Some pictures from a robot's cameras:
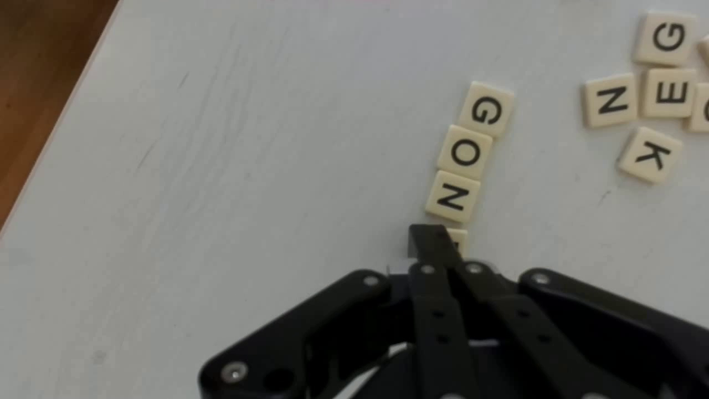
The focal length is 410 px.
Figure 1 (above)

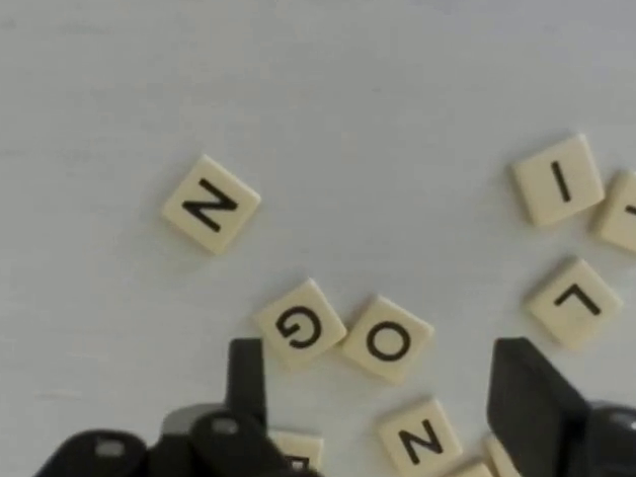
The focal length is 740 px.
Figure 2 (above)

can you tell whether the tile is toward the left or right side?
Left.

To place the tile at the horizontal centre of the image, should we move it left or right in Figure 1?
Left.

